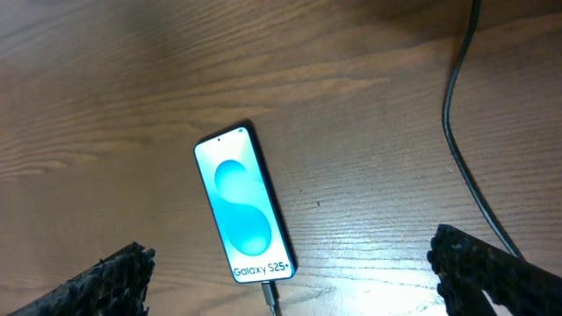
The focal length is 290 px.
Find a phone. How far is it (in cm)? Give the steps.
Position in the image: (229, 156)
Opposite edges: (220, 130), (268, 279)
Apparent span = √((268 - 220)² + (279 - 130)²) = 157 px
Physical span ≈ 16.0 cm
Depth = focal length · physical span / apparent span = 290 · 16.0 / 157 = 29.6 cm
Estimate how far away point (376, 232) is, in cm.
24.7
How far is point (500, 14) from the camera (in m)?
0.20
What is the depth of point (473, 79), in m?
0.21
